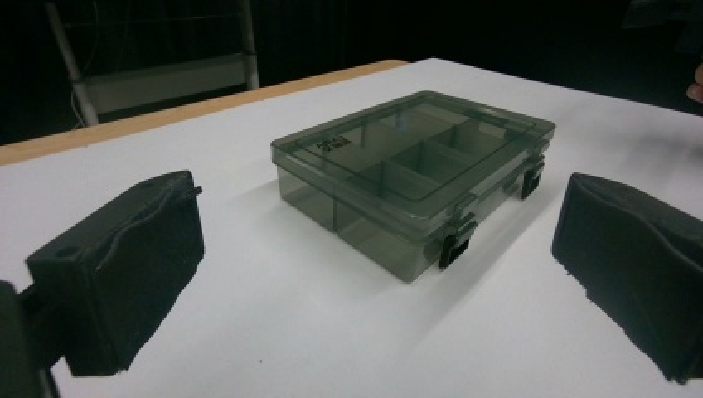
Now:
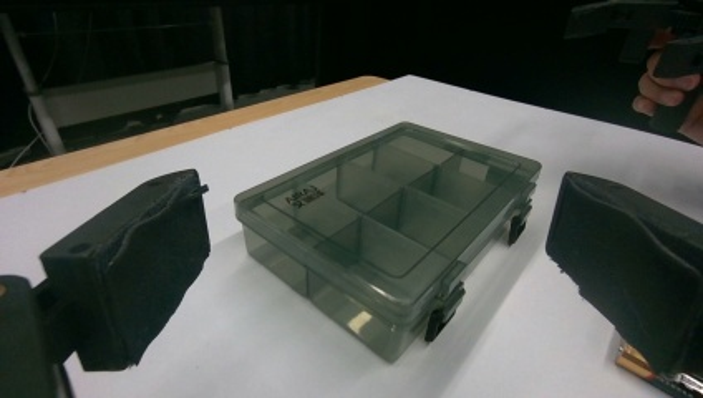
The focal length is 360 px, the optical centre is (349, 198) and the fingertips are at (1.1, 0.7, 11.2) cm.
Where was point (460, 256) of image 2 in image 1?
[471, 189]
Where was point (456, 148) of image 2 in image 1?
[475, 113]
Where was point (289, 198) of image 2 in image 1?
[319, 144]
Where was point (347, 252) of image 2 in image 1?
[371, 183]
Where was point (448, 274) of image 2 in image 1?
[461, 202]
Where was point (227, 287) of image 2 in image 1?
[263, 222]
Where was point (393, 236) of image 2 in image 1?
[413, 175]
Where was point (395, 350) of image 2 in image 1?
[411, 270]
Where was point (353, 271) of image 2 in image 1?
[377, 195]
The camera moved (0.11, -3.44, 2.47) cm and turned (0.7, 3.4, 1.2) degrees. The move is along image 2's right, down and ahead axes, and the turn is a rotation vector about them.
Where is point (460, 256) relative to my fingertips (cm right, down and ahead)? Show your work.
Same point in image 1: (471, 189)
Lens distortion: small
With the camera's turn undone = (471, 189) rotated by (-0.7, -3.4, -1.2) degrees = (447, 191)
Shift in y = 191 - 256 = -65 px
Pixels from centre = 191 - 198 = -7 px
Depth = (focal length * move down - pixels from centre * move ahead) / shift = (360 * (-3.44) - (-7) * 2.47) / (-65) = (-1238.4 - (-17.29)) / (-65) = -1221.11 / (-65) = 18.8 cm
Right of the camera = (x - centre x) * depth / focal length = (460 - 349) * 18.8 / 360 = 5.8 cm
Down from the camera = (y - centre y) * depth / focal length = (256 - 198) * 18.8 / 360 = 3.0 cm
From the fingertips = (right, down, depth) - fingertips = (5.8, 3.0, 18.8) - (1.1, 0.7, 11.2) = (4.7, 2.3, 7.6) cm
Between the fingers? no
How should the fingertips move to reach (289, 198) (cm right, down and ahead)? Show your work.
Same point in image 1: (319, 144)
Lens distortion: small
With the camera's turn undone = (319, 144) rotated by (-0.7, -3.4, -1.2) degrees = (296, 149)
Shift in y = 149 - 198 = -49 px
Pixels from centre = 149 - 198 = -49 px
Depth = (focal length * move down - pixels from centre * move ahead) / shift = (360 * (-3.44) - (-49) * 2.47) / (-49) = (-1238.4 - (-121.03)) / (-49) = -1117.37 / (-49) = 22.8 cm
Right of the camera = (x - centre x) * depth / focal length = (289 - 349) * 22.8 / 360 = -3.8 cm
Down from the camera = (y - centre y) * depth / focal length = (198 - 198) * 22.8 / 360 = 0.0 cm
From the fingertips = (right, down, depth) - fingertips = (-3.8, 0.0, 22.8) - (1.1, 0.7, 11.2) = (-4.9, -0.7, 11.6) cm
Between the fingers? no
